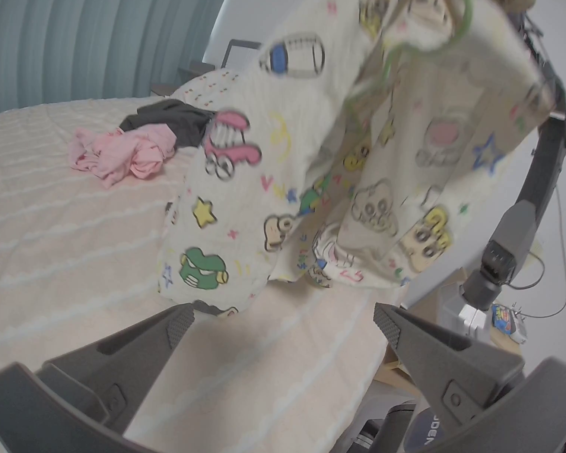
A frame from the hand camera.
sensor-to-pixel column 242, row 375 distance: 201 mm
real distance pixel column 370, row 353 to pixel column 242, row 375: 214 mm
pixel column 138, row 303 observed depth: 208 mm
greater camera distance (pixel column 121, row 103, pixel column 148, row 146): Pixel column 121, row 103
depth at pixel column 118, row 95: 855 mm
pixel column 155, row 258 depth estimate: 262 mm
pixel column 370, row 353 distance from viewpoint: 281 mm
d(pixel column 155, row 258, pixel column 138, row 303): 75 mm
